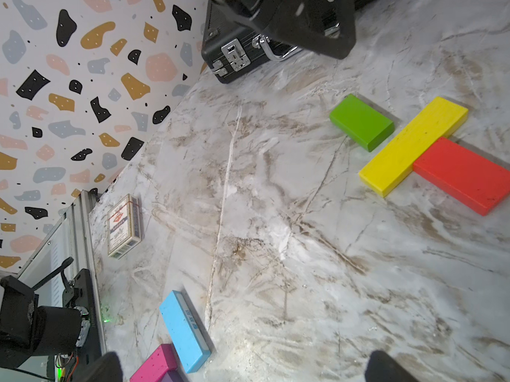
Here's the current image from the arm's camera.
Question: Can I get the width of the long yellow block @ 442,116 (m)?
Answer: Best guess: 0.026 m.

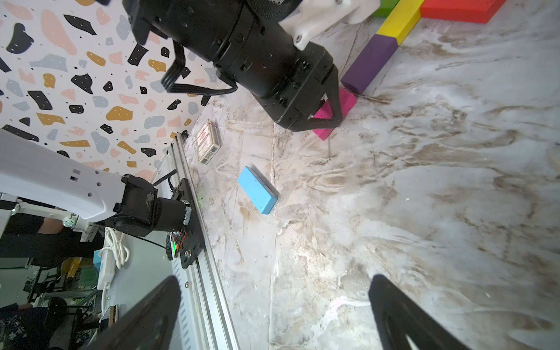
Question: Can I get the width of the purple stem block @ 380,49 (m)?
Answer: Best guess: 0.032 m.

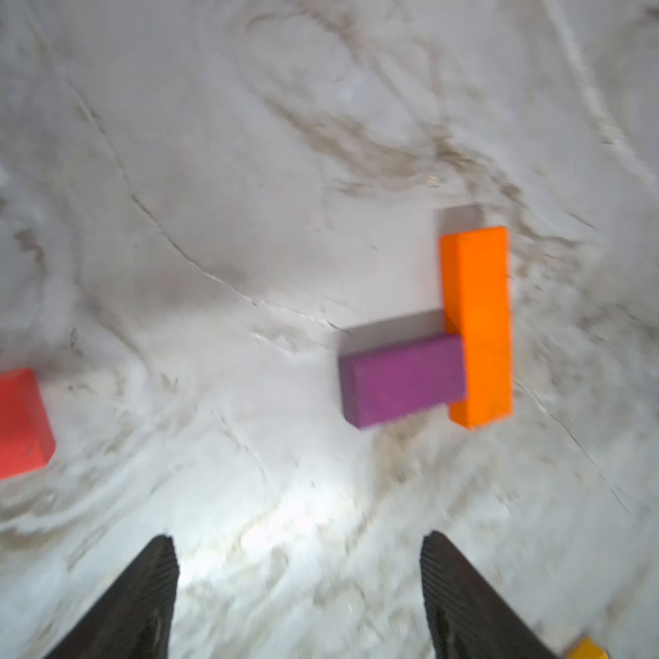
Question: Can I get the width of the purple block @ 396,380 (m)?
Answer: Best guess: 0.028 m.

